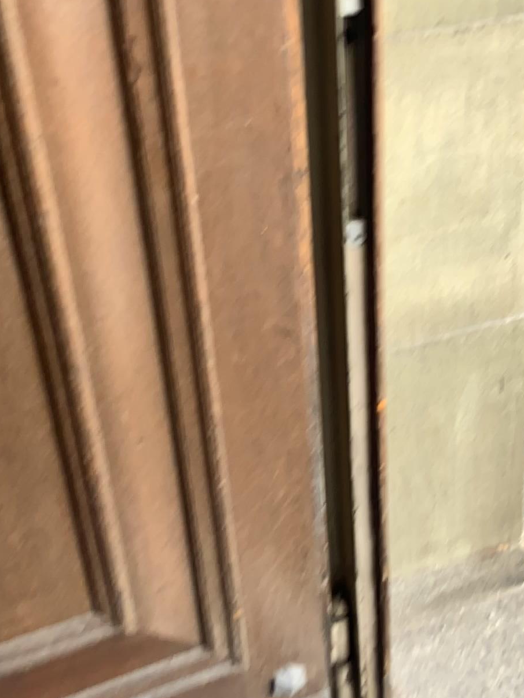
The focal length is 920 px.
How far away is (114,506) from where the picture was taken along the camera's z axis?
120 cm

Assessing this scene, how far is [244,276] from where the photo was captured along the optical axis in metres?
1.16

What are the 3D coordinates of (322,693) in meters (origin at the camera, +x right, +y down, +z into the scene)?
(0.10, 0.58, 1.56)

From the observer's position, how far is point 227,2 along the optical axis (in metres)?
1.01

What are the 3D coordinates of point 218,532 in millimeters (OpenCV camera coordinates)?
(-62, 260, 1301)

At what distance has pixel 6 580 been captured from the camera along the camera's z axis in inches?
47.0

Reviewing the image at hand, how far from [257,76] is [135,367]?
1.24ft

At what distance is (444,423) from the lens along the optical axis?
1668 millimetres

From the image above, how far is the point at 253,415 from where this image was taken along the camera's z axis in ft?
4.10

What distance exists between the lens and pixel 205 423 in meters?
1.22

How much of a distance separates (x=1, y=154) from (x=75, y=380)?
11.3 inches

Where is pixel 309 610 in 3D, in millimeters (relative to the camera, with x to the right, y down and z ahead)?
(75, 412, 1447)

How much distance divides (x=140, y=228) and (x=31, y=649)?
606mm

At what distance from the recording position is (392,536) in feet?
5.70

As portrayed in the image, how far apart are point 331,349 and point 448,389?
39cm

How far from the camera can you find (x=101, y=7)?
0.96m

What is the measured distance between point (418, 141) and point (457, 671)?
99cm
